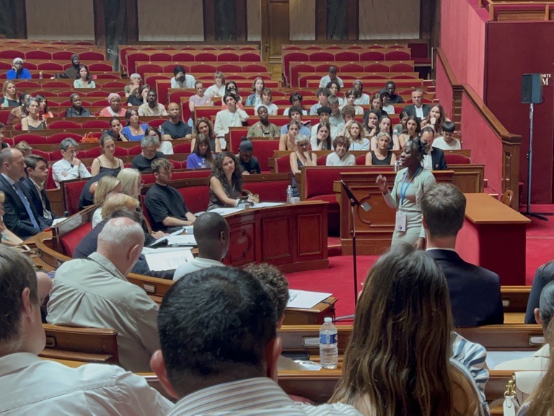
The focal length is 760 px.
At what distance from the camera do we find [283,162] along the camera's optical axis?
28.1 ft

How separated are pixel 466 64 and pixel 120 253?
9.21 metres

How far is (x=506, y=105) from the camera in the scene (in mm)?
10163

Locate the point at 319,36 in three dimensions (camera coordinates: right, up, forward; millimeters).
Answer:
(952, 3862, 17100)

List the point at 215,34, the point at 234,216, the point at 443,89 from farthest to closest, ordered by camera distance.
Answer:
the point at 215,34 → the point at 443,89 → the point at 234,216

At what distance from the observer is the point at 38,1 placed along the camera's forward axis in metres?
17.2

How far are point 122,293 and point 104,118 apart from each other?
7.93 meters

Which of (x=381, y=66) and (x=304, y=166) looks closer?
(x=304, y=166)

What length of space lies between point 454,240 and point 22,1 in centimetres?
1615

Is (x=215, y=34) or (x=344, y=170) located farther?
(x=215, y=34)

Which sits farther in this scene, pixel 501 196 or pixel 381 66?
pixel 381 66

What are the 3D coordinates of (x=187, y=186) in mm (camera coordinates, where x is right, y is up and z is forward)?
(-859, 204, 7323)

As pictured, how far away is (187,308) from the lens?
1152 millimetres

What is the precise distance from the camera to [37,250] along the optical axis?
453cm

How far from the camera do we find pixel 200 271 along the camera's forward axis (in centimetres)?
123

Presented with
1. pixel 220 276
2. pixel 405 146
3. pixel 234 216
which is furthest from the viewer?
pixel 234 216

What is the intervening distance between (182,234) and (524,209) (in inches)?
212

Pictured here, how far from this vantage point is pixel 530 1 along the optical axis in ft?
36.2

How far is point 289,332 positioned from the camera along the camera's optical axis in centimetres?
281

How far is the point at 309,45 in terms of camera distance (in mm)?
16610

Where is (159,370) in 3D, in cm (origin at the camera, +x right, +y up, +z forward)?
(-18, -25, 119)

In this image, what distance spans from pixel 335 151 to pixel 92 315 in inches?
223

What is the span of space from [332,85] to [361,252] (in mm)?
4522
